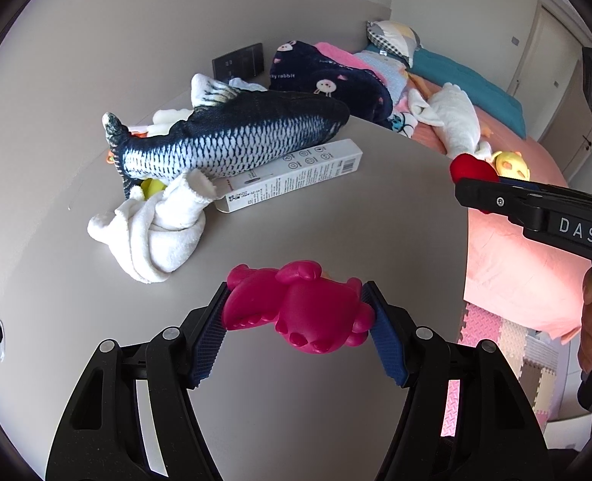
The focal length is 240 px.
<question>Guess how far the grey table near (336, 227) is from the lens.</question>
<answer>~20.4 centimeters</answer>
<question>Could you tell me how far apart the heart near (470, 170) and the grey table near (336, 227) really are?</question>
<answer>~12.1 centimeters</answer>
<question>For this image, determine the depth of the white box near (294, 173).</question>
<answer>~20.1 centimeters</answer>
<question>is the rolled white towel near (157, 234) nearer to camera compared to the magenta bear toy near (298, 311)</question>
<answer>no</answer>
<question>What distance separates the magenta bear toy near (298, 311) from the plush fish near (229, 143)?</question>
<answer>~12.7 centimeters</answer>
